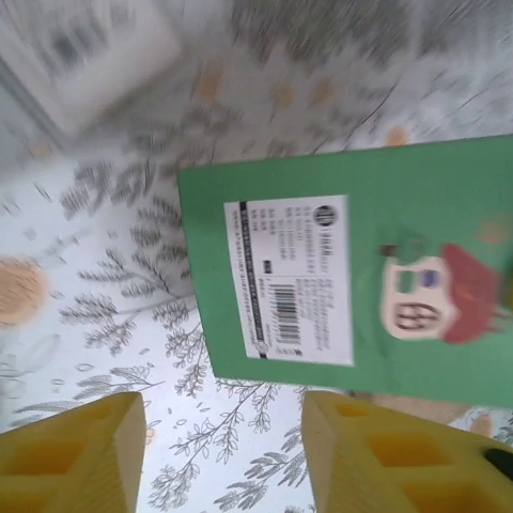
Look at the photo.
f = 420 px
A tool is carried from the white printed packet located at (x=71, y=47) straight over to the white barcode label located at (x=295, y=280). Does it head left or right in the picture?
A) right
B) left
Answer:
A
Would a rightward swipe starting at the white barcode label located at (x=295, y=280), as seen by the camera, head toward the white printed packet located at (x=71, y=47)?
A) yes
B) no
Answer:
B
